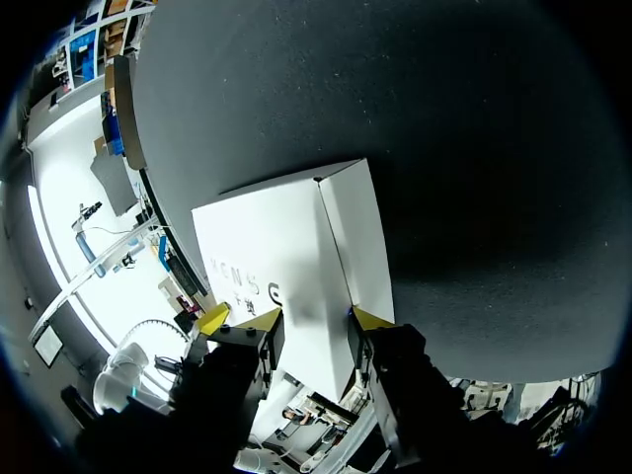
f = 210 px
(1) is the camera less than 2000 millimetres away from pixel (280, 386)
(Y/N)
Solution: N
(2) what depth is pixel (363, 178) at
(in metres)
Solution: roughly 0.098 metres
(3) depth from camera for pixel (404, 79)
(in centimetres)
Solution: roughly 6.6 centimetres
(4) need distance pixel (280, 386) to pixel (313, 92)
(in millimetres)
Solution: roughly 5279 millimetres
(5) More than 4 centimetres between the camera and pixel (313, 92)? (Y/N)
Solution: Y
